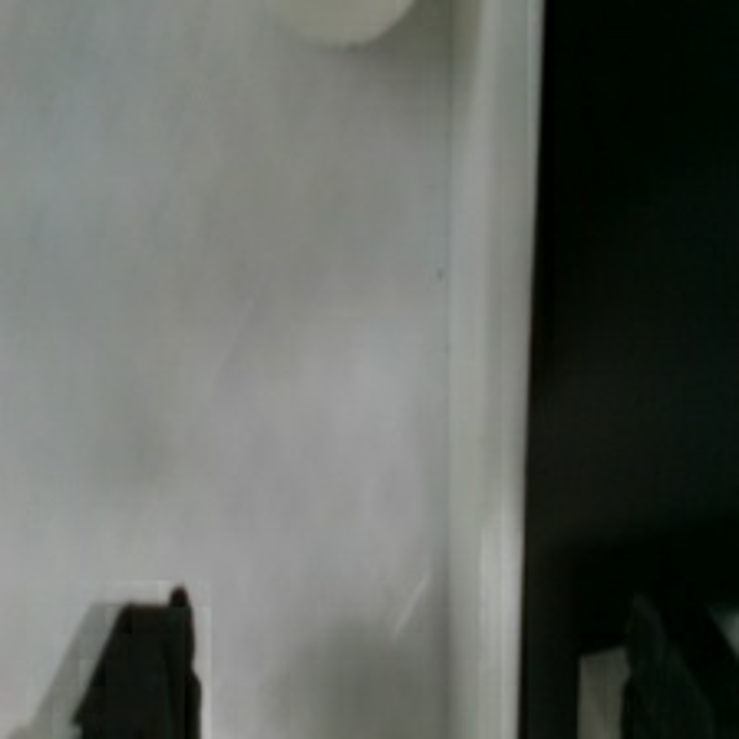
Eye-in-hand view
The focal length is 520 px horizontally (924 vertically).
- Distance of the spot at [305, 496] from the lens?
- 115 millimeters.
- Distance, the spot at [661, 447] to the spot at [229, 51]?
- 104 millimeters.
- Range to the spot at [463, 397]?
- 114 millimeters.
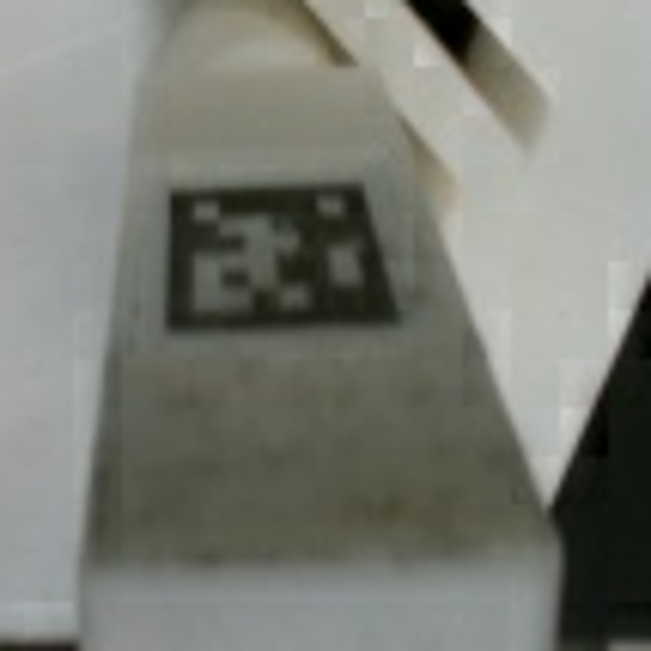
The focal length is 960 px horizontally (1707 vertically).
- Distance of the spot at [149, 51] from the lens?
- 144 millimeters.
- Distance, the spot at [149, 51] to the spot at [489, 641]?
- 95 millimeters.
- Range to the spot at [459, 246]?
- 129 millimeters.
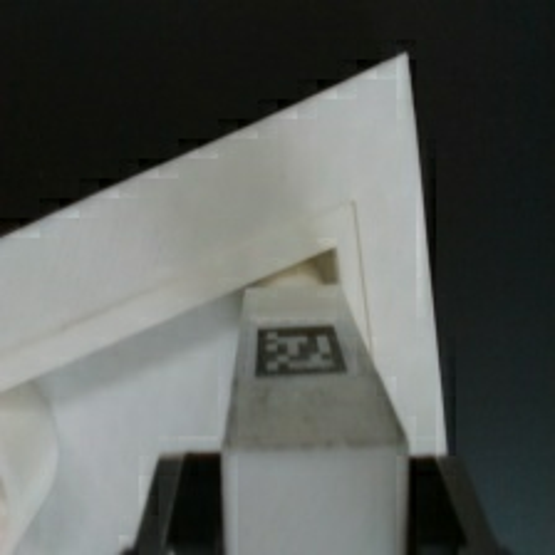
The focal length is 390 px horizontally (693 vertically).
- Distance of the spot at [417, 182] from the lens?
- 122 millimeters.
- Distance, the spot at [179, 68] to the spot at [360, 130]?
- 68 millimeters.
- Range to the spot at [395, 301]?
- 126 millimeters.
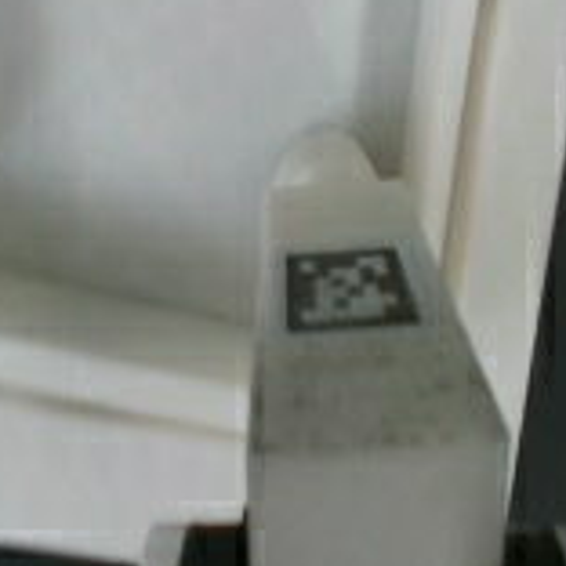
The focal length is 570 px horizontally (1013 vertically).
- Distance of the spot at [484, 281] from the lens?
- 136 millimeters.
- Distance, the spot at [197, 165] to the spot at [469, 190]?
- 72 millimeters.
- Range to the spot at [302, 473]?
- 61 millimeters.
